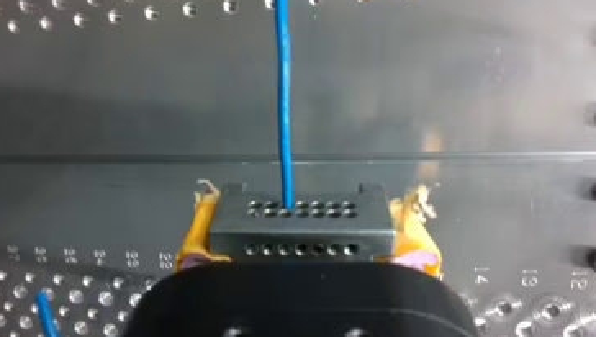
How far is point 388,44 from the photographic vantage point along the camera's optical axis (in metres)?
0.215

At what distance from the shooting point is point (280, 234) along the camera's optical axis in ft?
0.371

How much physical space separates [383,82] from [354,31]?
2.6 centimetres

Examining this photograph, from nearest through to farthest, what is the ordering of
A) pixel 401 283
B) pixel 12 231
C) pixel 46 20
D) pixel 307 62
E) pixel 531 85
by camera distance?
pixel 401 283, pixel 531 85, pixel 307 62, pixel 46 20, pixel 12 231

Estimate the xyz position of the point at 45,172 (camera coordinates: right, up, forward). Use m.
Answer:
(-0.140, -0.002, 0.274)

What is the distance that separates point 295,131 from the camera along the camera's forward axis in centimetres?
23.3

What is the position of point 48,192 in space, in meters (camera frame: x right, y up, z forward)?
(-0.140, -0.013, 0.276)

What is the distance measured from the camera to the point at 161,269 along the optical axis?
26.8cm

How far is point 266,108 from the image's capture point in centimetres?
23.5

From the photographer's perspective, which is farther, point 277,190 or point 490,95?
point 277,190

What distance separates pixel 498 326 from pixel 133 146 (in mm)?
200

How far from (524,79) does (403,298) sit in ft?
0.519

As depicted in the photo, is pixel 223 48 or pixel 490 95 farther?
pixel 223 48

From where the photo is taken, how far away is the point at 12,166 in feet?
0.913

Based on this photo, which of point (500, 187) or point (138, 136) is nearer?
point (500, 187)

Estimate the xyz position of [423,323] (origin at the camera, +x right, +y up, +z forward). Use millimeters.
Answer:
(19, -23, 73)

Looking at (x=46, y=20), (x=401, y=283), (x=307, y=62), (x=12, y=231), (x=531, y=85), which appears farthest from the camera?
(x=12, y=231)

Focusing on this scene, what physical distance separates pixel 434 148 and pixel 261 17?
0.323 feet

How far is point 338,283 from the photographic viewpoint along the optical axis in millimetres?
81

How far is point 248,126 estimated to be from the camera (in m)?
0.239

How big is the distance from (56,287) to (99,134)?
0.324ft

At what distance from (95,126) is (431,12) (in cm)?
17.6

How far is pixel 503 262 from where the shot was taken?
0.220 metres
